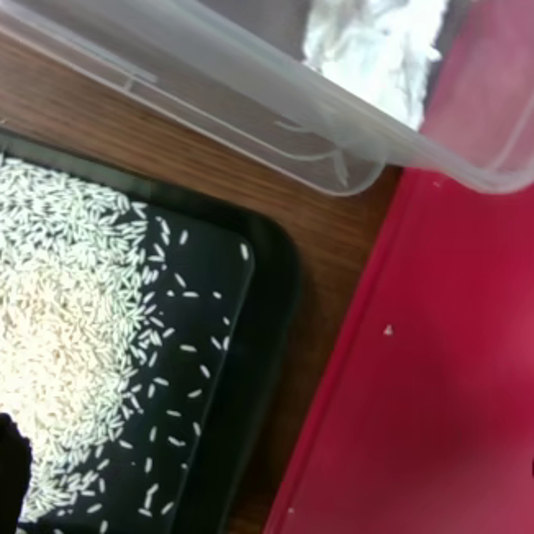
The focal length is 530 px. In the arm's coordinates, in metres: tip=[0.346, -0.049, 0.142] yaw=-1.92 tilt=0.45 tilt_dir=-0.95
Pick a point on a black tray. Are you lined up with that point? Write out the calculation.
Black tray: pixel (261, 287)
Going straight down, the gripper lands at: (190, 299)
Error right in the picture ≈ 0.031 m
Error up in the picture ≈ 0.006 m
Picture right, in the arm's axes = (cos(yaw), sin(yaw)) = (cos(-1.92), sin(-1.92)) = (-0.342, -0.940)
Picture up, in the arm's axes = (-sin(yaw), cos(yaw)) = (0.940, -0.342)
Move = error right × picture right + error up × picture up = 0.031 × (-0.342, -0.940) + 0.006 × (0.940, -0.342) = (-0.005, -0.031) m
New position = tip + move = (0.346, -0.049) + (-0.005, -0.031) = (0.341, -0.080) m
Distance to move = √((-0.005)² + (-0.031)²) = 0.031 m
Lined up (within 0.02 m)? 0.031 ≥ 0.02, so no
